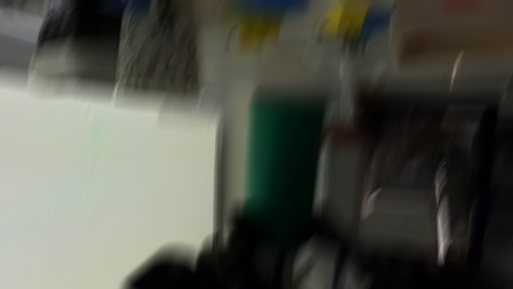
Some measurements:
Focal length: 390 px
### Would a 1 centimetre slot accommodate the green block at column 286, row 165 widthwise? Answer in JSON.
{"result": false}

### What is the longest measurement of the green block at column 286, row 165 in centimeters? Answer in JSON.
{"result_cm": 5.9}

